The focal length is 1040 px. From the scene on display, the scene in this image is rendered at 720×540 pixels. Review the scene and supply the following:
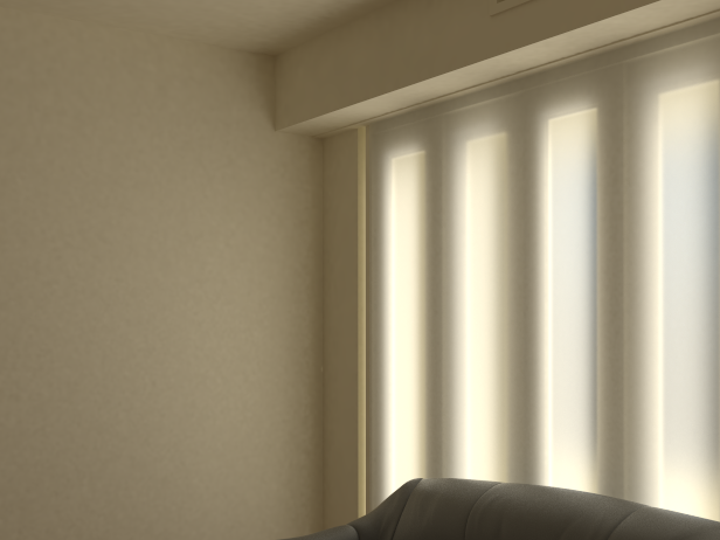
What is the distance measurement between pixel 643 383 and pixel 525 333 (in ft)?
2.17

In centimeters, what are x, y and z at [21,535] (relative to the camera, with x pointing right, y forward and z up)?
(-155, 472, -122)

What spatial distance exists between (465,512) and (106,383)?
1956 mm

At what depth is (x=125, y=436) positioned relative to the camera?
5028mm

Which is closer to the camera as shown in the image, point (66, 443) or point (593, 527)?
point (593, 527)

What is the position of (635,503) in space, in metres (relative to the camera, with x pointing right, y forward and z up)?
(0.95, 3.52, -0.81)

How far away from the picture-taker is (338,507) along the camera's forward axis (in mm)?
5498

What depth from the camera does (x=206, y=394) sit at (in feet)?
17.3

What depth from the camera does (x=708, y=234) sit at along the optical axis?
3.58 metres

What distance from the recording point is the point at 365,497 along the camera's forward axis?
537 cm

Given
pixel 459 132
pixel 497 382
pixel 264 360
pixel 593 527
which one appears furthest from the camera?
pixel 264 360

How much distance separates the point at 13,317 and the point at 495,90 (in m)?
2.40

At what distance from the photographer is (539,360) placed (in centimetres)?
425

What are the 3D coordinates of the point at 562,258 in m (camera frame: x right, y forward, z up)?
(0.82, 4.16, 0.04)

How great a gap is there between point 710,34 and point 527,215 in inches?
41.8

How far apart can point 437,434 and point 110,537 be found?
1659 millimetres

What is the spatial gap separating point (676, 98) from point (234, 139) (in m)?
2.49

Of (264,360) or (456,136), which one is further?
(264,360)

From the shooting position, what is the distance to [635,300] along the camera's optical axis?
3.84 meters

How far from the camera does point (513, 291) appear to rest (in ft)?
14.4

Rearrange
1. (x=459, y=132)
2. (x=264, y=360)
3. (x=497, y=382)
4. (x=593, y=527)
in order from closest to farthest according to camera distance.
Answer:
(x=593, y=527) → (x=497, y=382) → (x=459, y=132) → (x=264, y=360)

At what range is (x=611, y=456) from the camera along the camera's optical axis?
3.89 meters

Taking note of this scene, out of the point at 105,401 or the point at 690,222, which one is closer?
the point at 690,222
